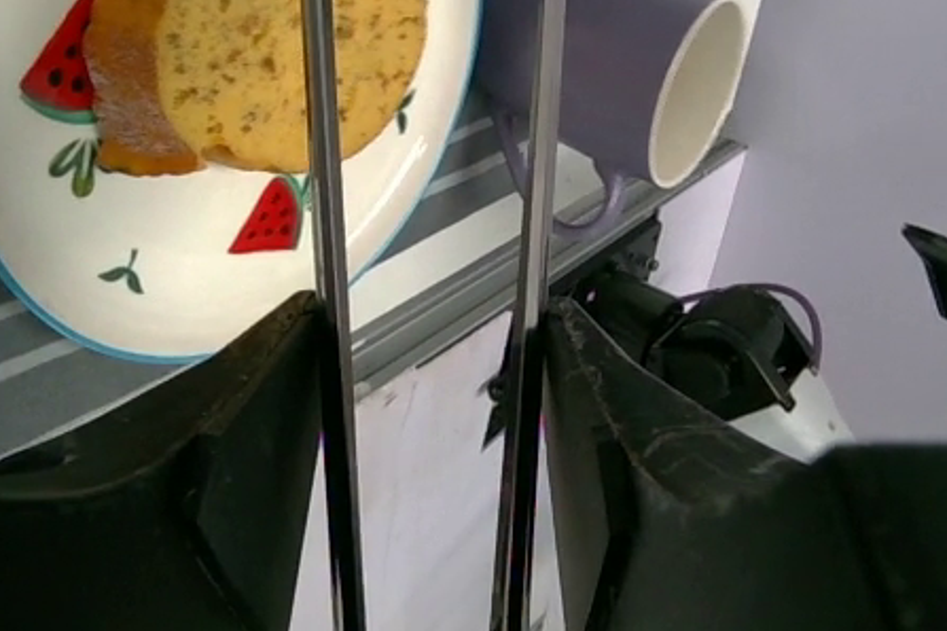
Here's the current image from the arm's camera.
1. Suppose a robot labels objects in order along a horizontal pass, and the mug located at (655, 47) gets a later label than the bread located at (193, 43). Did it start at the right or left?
left
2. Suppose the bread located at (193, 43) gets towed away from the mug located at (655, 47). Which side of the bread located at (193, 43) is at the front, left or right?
left
